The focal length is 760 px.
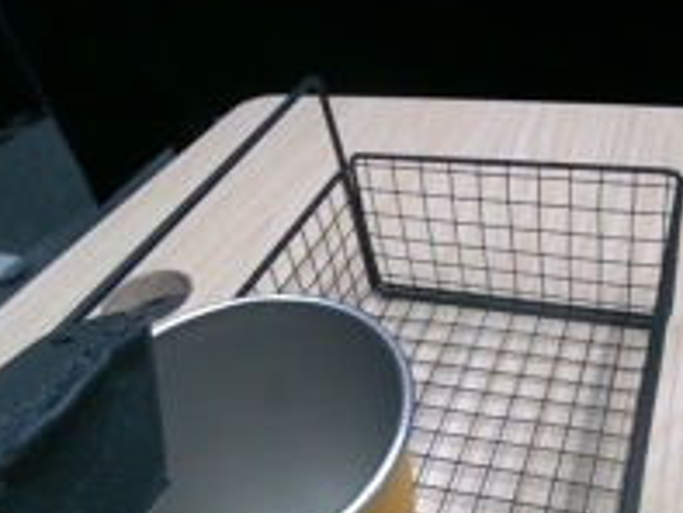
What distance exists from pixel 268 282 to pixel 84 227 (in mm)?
1611

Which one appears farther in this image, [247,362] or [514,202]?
[514,202]

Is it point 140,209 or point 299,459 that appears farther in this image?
point 140,209

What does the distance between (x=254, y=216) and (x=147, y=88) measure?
125.0 centimetres

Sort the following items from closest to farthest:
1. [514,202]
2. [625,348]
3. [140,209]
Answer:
[625,348]
[514,202]
[140,209]

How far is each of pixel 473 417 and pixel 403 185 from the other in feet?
0.654

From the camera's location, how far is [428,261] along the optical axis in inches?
15.74

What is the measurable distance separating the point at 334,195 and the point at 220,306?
0.281 metres

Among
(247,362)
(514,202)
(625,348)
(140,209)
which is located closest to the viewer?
(247,362)

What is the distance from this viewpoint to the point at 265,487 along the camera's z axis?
9.09 inches

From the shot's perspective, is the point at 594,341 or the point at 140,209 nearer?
the point at 594,341

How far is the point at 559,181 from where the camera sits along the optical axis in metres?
0.437

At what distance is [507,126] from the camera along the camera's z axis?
1.658ft

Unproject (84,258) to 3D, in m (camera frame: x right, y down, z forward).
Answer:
(-0.152, 0.002, 0.479)

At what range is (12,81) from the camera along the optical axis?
8.239 ft

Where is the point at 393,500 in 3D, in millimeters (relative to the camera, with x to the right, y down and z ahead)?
(11, 51, 155)

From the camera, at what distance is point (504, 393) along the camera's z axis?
30.9cm

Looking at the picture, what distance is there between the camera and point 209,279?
1.408ft

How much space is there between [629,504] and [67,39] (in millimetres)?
1495

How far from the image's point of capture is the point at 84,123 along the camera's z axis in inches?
61.23

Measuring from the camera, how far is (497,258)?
38.9cm

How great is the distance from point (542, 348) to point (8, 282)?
165.7cm

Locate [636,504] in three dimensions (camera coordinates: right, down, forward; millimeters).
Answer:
(69, 58, 168)
